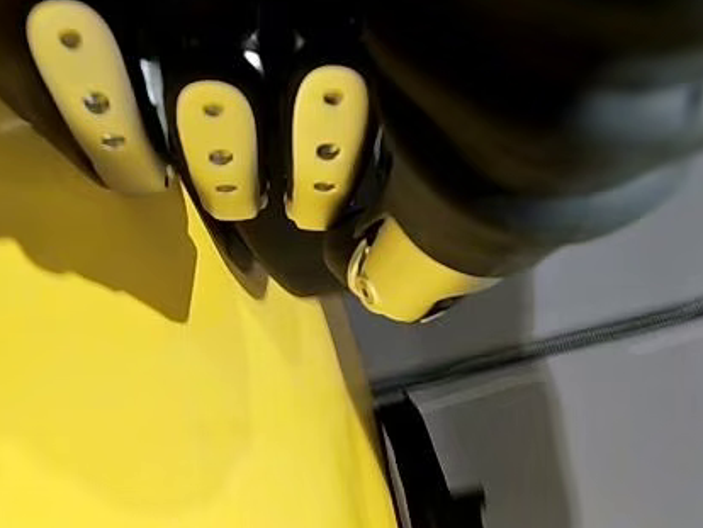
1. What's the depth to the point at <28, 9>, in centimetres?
around 7.4 centimetres
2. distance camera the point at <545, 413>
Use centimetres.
around 93.3 centimetres
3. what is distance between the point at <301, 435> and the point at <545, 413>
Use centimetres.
around 84.6 centimetres
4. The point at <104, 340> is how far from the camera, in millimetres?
around 100 millimetres
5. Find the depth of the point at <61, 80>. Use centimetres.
around 8.1 centimetres
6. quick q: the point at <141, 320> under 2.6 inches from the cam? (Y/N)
N
